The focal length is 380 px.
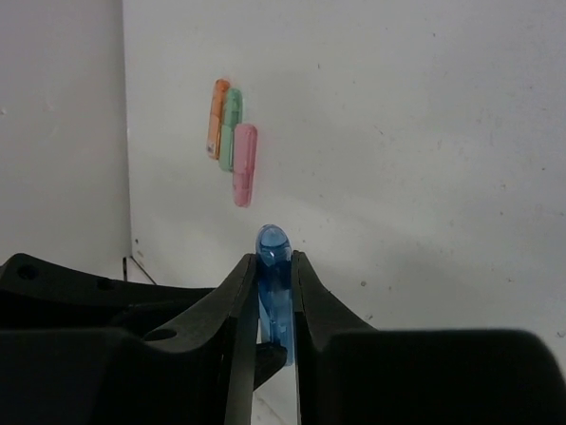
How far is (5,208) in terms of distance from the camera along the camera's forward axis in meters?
0.602

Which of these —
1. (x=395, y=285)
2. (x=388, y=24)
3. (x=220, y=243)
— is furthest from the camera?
(x=220, y=243)

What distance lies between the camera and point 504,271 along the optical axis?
20.8 cm

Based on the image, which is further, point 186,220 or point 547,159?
point 186,220

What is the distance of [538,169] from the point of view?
0.616 feet

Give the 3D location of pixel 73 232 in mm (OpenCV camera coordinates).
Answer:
(-376, 36, 676)

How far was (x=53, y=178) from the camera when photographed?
632mm

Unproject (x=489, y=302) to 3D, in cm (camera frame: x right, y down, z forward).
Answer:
(12.2, 5.3, 21.7)

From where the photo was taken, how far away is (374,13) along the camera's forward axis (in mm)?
248

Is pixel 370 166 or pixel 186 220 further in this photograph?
pixel 186 220

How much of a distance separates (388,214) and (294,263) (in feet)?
0.500

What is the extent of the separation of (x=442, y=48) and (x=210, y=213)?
322mm

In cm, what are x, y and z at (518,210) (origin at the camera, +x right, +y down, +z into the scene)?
(12.7, -0.1, 19.8)

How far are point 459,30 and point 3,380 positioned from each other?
0.244 metres

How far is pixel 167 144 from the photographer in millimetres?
531

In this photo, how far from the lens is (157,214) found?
1.975 feet

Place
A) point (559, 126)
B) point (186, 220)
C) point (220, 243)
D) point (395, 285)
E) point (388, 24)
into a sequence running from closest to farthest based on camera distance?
point (559, 126) < point (388, 24) < point (395, 285) < point (220, 243) < point (186, 220)

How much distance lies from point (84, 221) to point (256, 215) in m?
0.444

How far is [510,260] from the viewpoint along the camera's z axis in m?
0.204

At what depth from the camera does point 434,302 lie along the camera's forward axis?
0.803ft

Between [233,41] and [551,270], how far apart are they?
333 millimetres

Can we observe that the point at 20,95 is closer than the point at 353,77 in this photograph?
No

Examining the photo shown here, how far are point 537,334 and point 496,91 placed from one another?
0.133 meters
